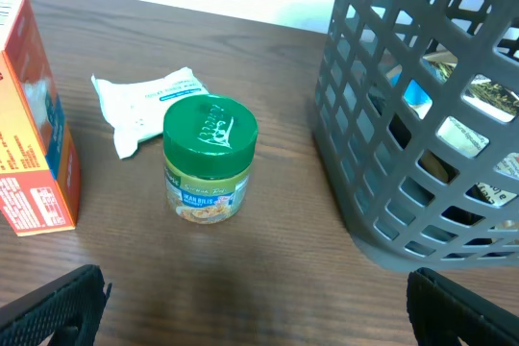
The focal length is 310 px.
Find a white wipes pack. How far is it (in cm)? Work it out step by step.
Location: (135, 104)
Endpoints: (105, 118), (200, 82)
Size in the image = sqrt((200 - 105)**2 + (118 - 82)**2) = 102 px
Physical size ~ 10.4 cm
Depth = focal length * physical size / size in the image = 310 * 10.4 / 102 = 31.6 cm
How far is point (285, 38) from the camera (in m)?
0.526
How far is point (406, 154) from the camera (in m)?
0.176
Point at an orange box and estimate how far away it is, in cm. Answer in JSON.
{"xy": [7, 126], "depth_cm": 16.0}
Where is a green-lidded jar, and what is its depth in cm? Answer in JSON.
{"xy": [210, 123], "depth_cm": 21.5}
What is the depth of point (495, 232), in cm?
19.8
